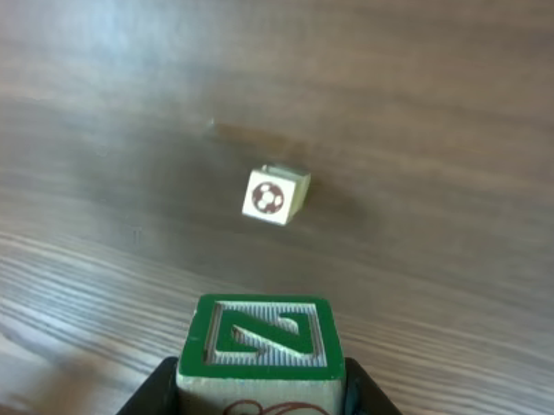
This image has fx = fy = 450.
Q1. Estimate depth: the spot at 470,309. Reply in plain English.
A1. The camera is 36.4 cm from the spot at 470,309.

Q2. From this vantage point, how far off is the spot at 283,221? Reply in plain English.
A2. Somewhere near 29.4 cm.

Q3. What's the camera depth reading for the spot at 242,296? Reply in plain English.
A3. 10.1 cm.

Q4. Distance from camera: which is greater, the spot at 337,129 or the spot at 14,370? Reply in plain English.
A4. The spot at 14,370 is further.

